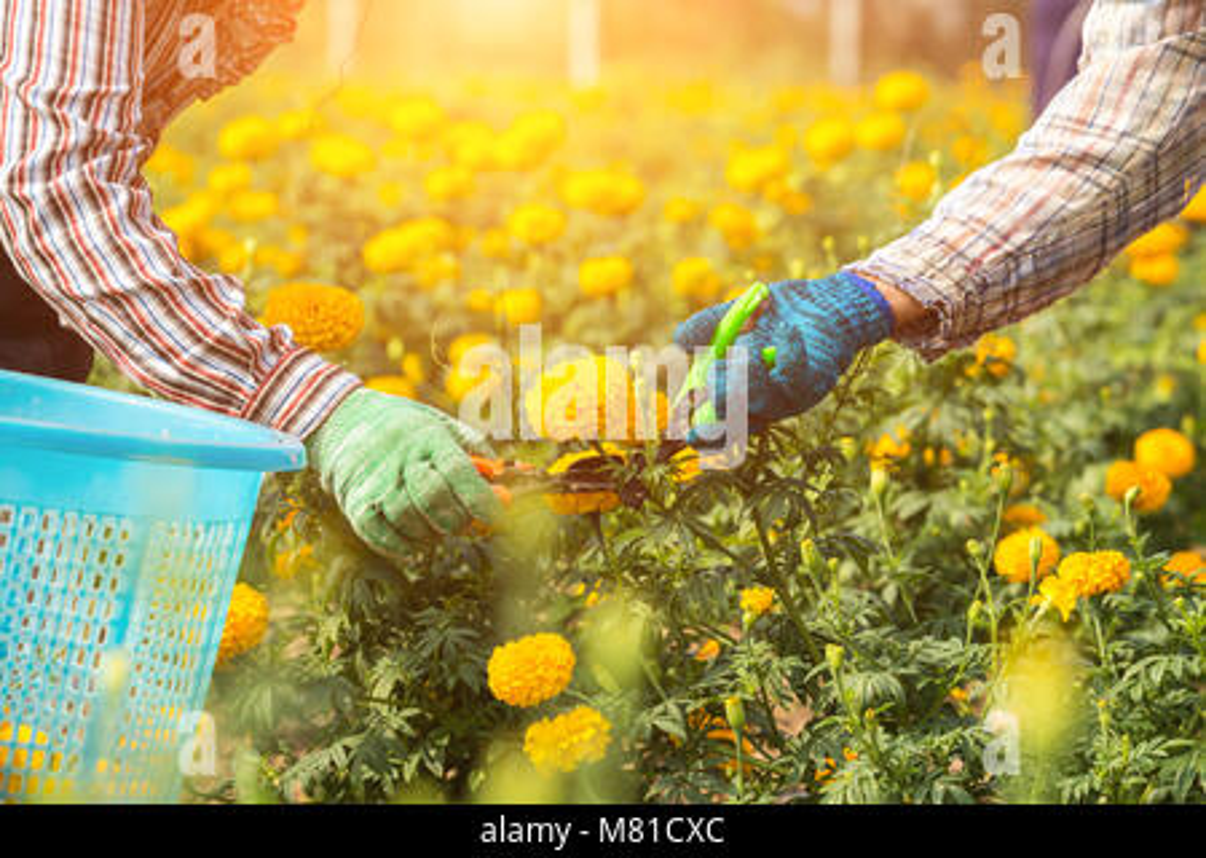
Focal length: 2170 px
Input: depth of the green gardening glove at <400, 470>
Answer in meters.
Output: 1.229
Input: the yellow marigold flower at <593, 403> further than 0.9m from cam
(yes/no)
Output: yes
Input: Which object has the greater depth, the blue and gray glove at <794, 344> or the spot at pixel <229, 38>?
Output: spot at pixel <229, 38>
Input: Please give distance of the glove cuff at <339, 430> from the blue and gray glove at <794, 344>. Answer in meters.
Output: 0.274
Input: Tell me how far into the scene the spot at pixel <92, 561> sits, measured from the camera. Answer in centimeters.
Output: 116.4
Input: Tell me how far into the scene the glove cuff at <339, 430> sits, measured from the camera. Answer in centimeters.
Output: 125.1
